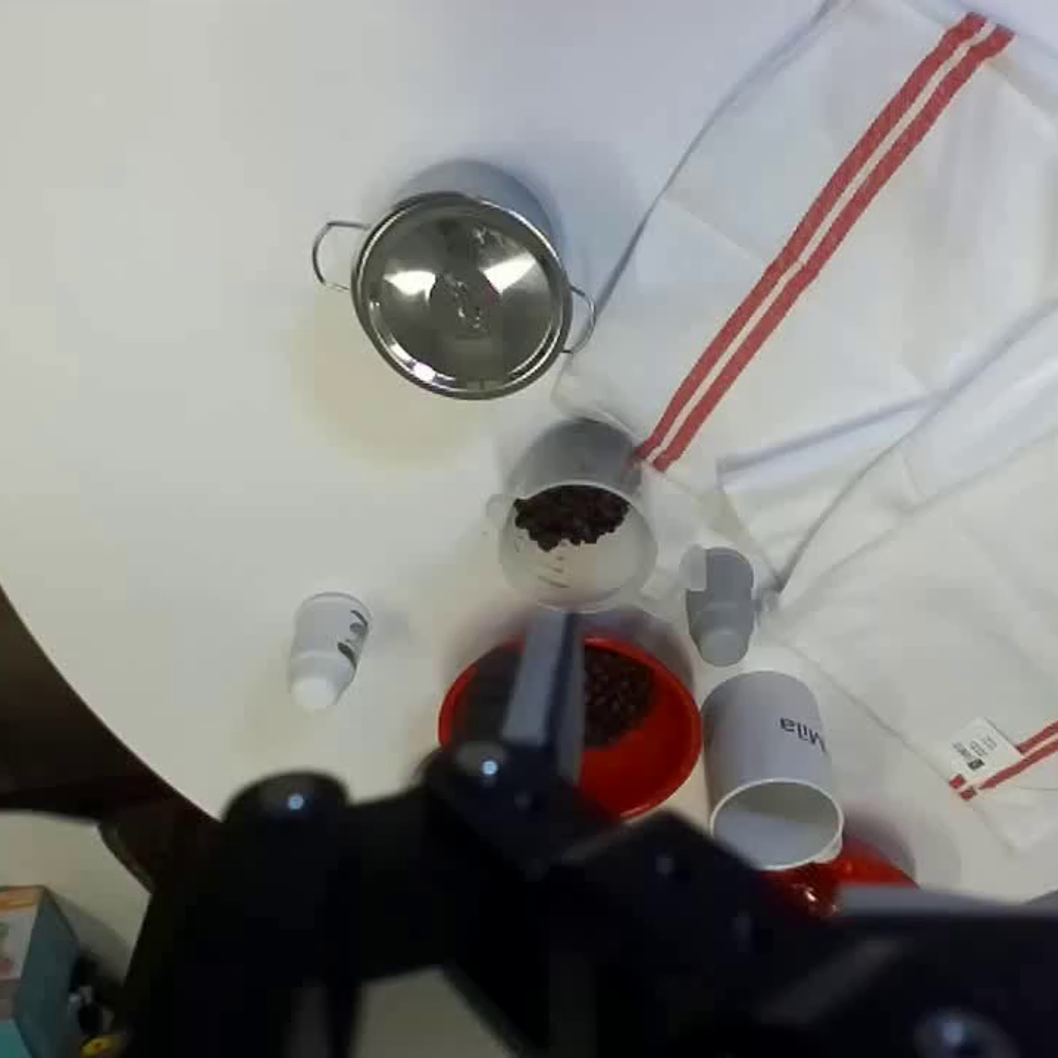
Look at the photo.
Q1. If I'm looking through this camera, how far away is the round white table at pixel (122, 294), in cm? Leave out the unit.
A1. 56.9

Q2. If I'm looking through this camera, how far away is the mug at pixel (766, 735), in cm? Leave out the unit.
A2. 67.9

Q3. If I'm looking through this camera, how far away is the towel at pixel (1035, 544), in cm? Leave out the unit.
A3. 67.3

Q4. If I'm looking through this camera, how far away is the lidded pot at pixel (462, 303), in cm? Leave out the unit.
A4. 50.5

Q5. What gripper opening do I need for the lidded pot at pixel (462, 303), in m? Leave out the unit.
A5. 0.101

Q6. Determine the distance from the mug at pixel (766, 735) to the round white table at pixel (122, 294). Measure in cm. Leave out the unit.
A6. 44.5

